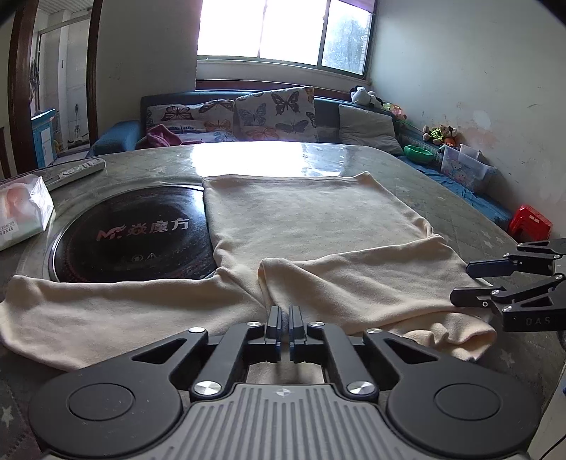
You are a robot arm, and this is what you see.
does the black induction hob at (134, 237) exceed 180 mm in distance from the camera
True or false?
true
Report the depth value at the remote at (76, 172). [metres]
Roughly 0.338 m.
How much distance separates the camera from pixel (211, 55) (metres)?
That's 1.989 m.
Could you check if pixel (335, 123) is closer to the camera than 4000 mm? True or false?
true
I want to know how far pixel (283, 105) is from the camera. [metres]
Looks like 1.698 m.
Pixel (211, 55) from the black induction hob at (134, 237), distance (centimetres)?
263.8 cm
